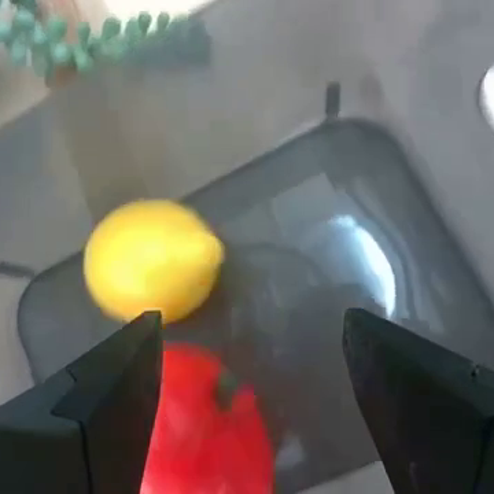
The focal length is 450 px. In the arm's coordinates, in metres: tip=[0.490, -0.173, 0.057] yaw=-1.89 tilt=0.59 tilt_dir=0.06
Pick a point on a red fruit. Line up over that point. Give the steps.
Red fruit: pixel (212, 454)
Going straight down, the gripper lands at: (279, 328)
Error right in the picture: about -0.014 m
Error up in the picture: about -0.034 m
Picture right, in the arm's axes = (cos(yaw), sin(yaw)) = (cos(-1.89), sin(-1.89)) = (-0.314, -0.949)
Picture up, in the arm's axes = (-sin(yaw), cos(yaw)) = (0.949, -0.314)
Move = error right * picture right + error up * picture up = -0.014 * (-0.314, -0.949) + (-0.034) * (0.949, -0.314) = (-0.028, 0.024) m
New position = tip + move = (0.490, -0.173) + (-0.028, 0.024) = (0.462, -0.149) m
Length of the move = sqrt((-0.028)^2 + 0.024^2) = 0.037 m
Lined up to begin with (within 0.02 m)? 0.037 >= 0.02, so no
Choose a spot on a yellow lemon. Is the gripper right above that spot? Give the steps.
Yellow lemon: pixel (153, 249)
Going straight down, the gripper lands at: (279, 328)
Error right in the picture: about -0.034 m
Error up in the picture: about 0.023 m
Picture right, in the arm's axes = (cos(yaw), sin(yaw)) = (cos(-1.89), sin(-1.89)) = (-0.314, -0.949)
Picture up, in the arm's axes = (-sin(yaw), cos(yaw)) = (0.949, -0.314)
Move = error right * picture right + error up * picture up = -0.034 * (-0.314, -0.949) + 0.023 * (0.949, -0.314) = (0.033, 0.025) m
New position = tip + move = (0.490, -0.173) + (0.033, 0.025) = (0.523, -0.148) m
Length of the move = sqrt(0.033^2 + 0.025^2) = 0.041 m
Lined up (within 0.02 m)? 0.041 >= 0.02, so no
